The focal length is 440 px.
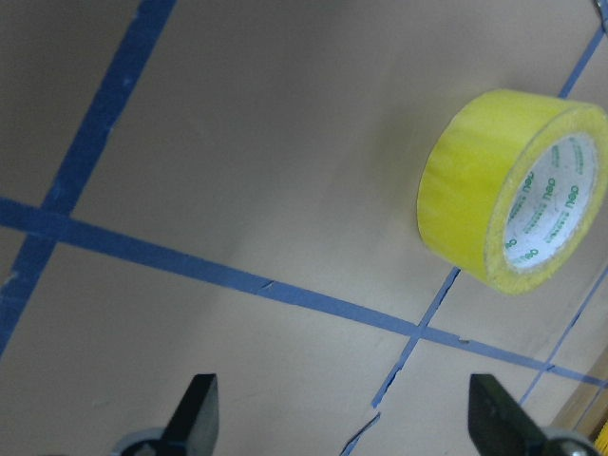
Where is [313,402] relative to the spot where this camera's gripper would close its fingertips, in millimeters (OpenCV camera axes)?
(-8, 52, 118)

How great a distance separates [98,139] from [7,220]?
41mm

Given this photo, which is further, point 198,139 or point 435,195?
point 435,195

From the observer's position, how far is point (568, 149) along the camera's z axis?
0.870 ft

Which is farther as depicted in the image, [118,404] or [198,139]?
[118,404]

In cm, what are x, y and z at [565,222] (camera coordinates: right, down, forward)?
(16.7, -0.5, 28.3)

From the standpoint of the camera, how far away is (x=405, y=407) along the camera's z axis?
0.342 metres

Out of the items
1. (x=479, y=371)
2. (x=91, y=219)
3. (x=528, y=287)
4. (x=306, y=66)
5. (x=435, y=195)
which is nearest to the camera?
(x=91, y=219)

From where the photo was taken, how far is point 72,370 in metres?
0.184

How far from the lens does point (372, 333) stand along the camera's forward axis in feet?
0.931

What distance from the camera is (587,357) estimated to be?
53.7 centimetres

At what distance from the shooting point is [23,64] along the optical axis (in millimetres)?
135

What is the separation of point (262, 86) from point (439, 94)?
10.6 cm

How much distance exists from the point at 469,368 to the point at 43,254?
1.106ft

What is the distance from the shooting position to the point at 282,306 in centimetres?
23.3

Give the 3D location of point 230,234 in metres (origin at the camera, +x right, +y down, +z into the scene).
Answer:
(-0.034, 0.002, 0.198)

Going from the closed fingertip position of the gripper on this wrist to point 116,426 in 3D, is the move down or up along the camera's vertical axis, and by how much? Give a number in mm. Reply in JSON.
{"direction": "down", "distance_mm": 35}

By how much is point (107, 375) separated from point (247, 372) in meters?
0.072

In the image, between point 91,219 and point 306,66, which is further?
point 306,66

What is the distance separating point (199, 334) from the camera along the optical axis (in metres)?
0.211

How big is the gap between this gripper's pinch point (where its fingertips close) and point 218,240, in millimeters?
82

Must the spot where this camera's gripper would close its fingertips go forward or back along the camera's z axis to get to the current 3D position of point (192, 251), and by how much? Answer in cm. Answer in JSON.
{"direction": "forward", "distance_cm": 3.1}

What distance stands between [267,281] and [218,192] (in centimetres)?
5.7

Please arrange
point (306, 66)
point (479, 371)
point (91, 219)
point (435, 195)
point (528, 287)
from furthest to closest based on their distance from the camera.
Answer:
point (479, 371) → point (528, 287) → point (435, 195) → point (306, 66) → point (91, 219)

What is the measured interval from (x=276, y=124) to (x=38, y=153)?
0.295ft

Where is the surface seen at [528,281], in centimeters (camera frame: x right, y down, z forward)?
(13.6, 3.2, 27.1)

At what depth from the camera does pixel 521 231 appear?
28.6cm
